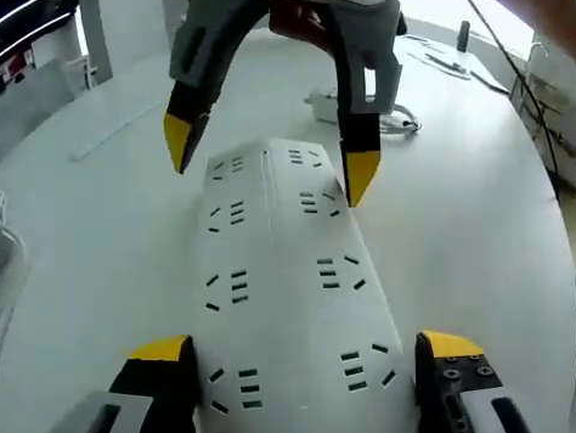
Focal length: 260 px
<question>Please report the distance between the lens and the white desk seen at column 118, row 208. Use cm. Digits only.</question>
<answer>19.4</answer>
<question>Please report the distance between the lens and the small white charger seen at column 325, row 105. Use cm. Digits only.</question>
<answer>25.4</answer>
<question>Please report the distance between the lens and the wide white power strip seen at column 288, row 305. Use cm. Digits only.</question>
<answer>10.0</answer>
<question>Please report the distance between the lens and the point at column 158, row 201. Use cm. Digits only.</question>
<answer>19.6</answer>
